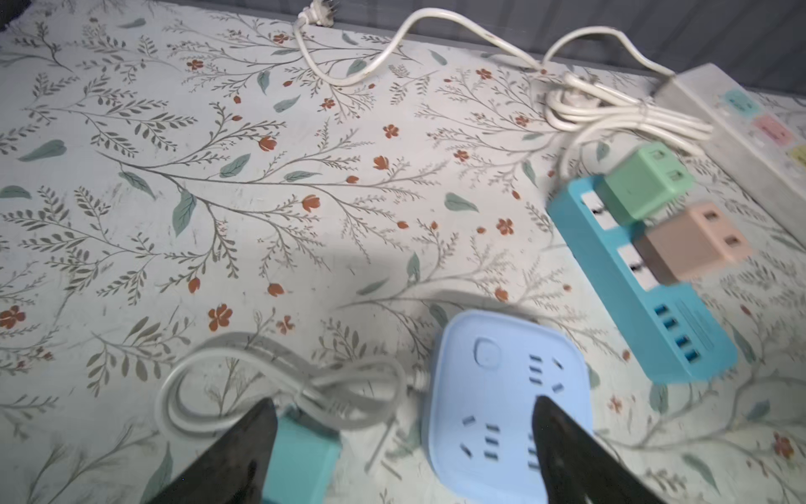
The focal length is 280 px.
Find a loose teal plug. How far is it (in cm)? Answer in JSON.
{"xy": [300, 454], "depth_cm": 15.1}
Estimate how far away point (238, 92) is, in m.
0.283
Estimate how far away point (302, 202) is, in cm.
24.2
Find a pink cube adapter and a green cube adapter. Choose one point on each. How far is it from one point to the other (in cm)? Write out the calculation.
Pink cube adapter: at (693, 249), depth ≈ 18.7 cm
Green cube adapter: at (641, 183), depth ≈ 20.5 cm
Gap across the image ≈ 4.9 cm
Depth gap = 20.5 - 18.7 = 1.8 cm
Total distance = √(gap across the image² + depth gap²) = √(4.9² + 1.8²) = 5.2 cm
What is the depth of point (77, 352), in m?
0.181
